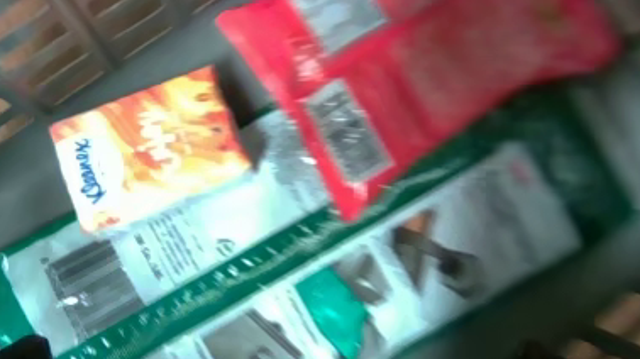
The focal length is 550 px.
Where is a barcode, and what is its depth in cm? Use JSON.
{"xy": [358, 149], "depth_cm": 23.8}
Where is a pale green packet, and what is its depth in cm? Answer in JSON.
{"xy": [237, 353], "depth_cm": 24.9}
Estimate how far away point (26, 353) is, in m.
0.089
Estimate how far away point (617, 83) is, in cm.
28.0
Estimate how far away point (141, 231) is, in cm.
24.5
